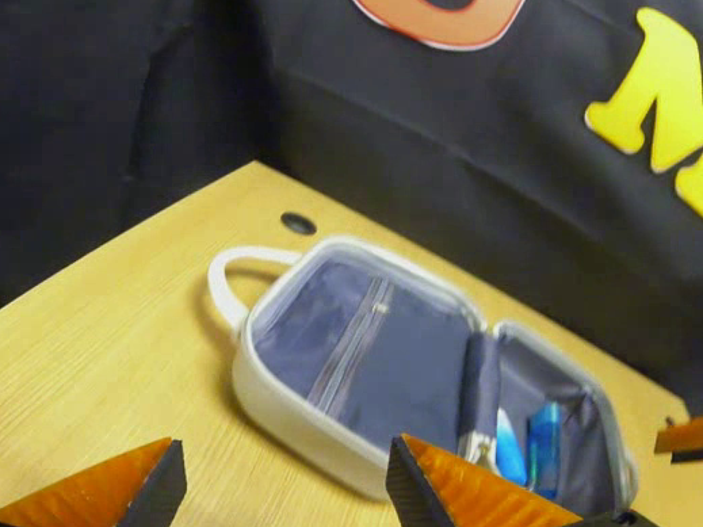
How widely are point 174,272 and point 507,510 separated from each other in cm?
34.0

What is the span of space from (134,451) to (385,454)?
0.539 feet

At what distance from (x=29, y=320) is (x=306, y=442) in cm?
21.2

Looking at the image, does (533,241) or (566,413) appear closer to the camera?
(566,413)

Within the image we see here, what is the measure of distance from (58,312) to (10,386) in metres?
0.080

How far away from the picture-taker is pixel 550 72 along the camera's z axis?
519 mm

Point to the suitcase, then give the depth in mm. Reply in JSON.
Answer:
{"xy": [302, 426], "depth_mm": 245}

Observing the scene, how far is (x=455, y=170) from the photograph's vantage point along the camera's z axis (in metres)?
0.621

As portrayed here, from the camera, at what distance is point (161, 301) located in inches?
12.62

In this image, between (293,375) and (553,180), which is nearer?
(293,375)

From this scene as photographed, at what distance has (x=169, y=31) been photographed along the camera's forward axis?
0.536 metres

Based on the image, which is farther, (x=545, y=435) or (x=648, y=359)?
(x=648, y=359)

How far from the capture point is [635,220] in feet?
1.916

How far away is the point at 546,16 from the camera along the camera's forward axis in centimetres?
48.1

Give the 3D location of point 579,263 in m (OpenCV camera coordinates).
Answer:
(0.383, -0.001, 0.647)

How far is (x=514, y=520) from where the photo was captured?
0.086 meters

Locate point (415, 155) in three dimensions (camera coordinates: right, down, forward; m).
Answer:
(0.098, -0.184, 0.623)

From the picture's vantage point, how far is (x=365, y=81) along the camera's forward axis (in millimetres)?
580
